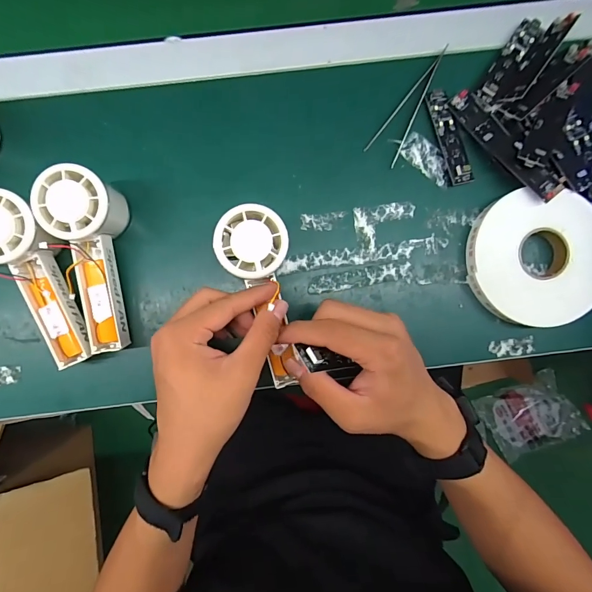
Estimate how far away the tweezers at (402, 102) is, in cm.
33.0
